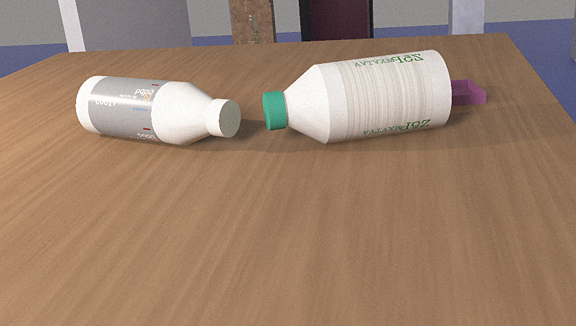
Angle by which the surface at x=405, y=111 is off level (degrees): 81
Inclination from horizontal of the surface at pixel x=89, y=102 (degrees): 67
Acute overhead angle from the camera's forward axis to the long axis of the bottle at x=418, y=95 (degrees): 80
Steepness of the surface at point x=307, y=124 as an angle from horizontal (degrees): 70
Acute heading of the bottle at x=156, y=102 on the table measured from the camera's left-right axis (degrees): 30
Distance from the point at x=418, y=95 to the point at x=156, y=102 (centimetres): 20.6
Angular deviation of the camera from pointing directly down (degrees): 68
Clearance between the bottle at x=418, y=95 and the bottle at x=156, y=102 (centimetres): 2.0
